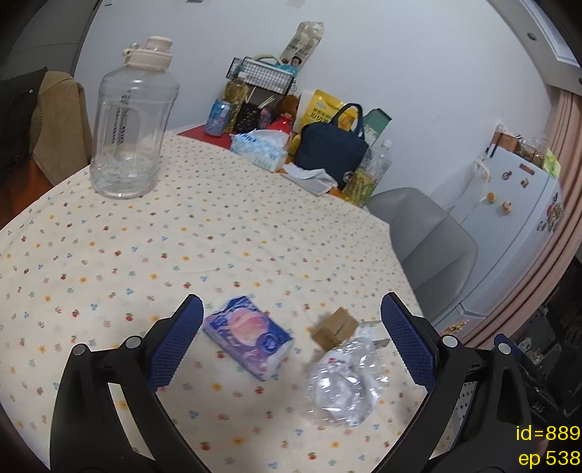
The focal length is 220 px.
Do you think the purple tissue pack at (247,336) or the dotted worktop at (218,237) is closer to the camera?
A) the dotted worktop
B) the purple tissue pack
B
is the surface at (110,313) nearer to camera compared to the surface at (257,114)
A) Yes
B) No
A
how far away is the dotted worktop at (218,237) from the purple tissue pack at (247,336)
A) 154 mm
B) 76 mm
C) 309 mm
A
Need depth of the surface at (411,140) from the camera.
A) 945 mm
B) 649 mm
A
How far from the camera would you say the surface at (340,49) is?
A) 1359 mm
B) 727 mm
B
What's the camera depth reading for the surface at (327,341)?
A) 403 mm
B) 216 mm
B
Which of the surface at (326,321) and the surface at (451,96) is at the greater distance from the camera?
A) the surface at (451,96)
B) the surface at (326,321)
A
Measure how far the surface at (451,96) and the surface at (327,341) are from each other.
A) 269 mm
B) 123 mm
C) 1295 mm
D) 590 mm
C
